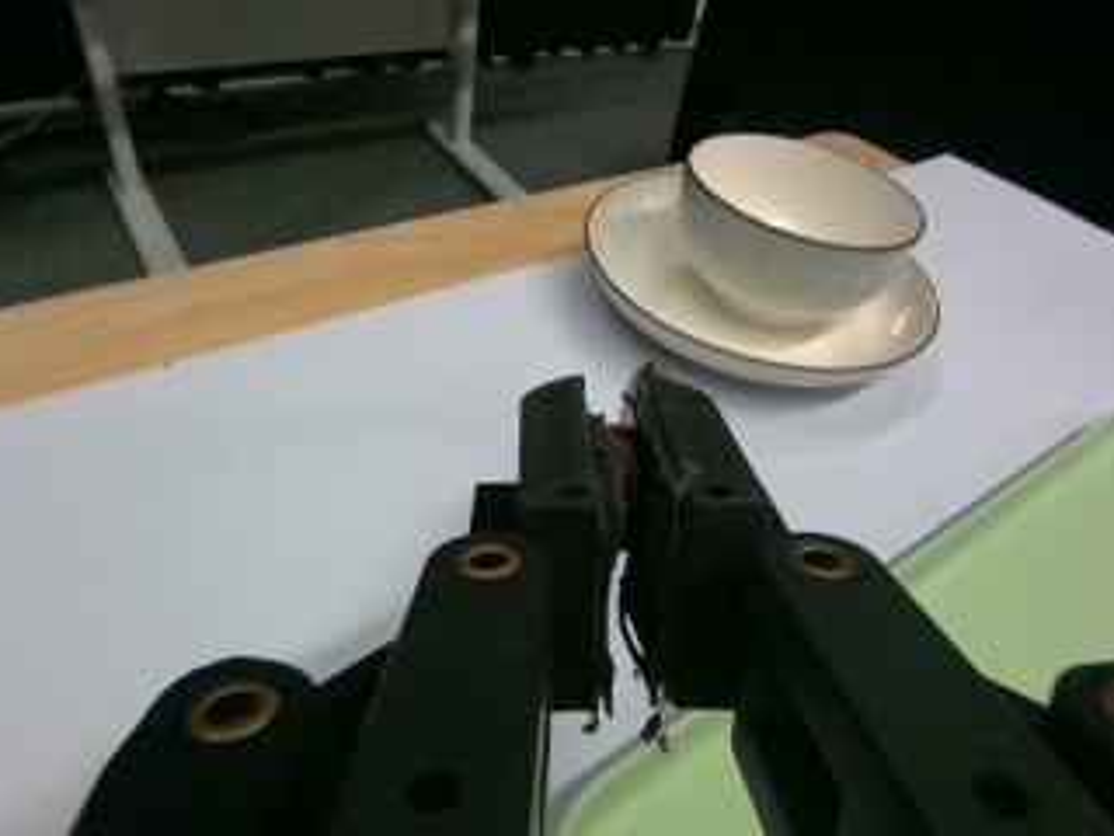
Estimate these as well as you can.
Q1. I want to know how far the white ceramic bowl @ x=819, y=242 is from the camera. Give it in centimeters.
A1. Estimated at 31.7 cm.

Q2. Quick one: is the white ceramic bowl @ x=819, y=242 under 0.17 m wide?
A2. Yes.

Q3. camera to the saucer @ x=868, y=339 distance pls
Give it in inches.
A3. 14.5 in from the camera.

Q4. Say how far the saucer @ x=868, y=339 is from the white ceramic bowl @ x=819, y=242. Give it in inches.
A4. About 3.0 in, straight-line.

